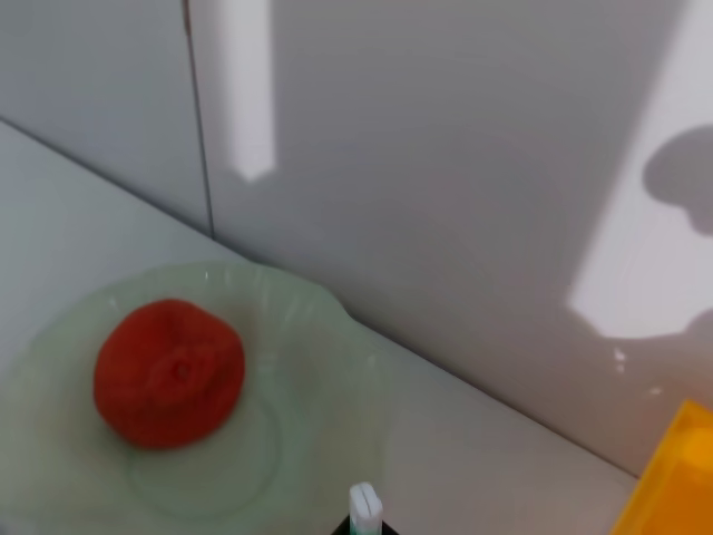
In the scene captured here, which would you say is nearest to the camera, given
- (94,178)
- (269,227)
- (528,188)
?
(528,188)

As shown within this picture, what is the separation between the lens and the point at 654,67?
0.283m

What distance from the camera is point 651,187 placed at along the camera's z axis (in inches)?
12.24

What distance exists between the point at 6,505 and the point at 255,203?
25.2 centimetres

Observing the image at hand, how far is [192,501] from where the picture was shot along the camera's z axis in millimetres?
386

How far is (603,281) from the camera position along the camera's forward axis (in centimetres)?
35.4

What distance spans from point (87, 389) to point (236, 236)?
0.176 metres

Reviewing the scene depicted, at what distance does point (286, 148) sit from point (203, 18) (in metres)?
0.095

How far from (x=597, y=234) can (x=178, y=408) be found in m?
0.245

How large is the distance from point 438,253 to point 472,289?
0.100 ft

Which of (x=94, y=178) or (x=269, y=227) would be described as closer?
(x=269, y=227)

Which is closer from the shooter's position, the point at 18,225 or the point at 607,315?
the point at 607,315

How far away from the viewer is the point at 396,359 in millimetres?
471

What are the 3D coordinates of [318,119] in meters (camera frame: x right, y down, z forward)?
(-0.029, -0.093, 0.419)

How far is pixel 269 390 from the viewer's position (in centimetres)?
43.8

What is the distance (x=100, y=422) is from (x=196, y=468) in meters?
0.065

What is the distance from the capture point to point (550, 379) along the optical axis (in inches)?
16.42

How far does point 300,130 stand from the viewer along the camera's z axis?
436 mm

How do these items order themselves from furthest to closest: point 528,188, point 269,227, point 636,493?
point 269,227 → point 528,188 → point 636,493

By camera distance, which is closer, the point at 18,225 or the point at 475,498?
the point at 475,498

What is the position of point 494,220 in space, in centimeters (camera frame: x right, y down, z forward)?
(7.2, -2.7, 37.4)

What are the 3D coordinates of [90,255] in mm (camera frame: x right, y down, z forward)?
(-213, -10, 529)

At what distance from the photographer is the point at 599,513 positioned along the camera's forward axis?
0.400 metres
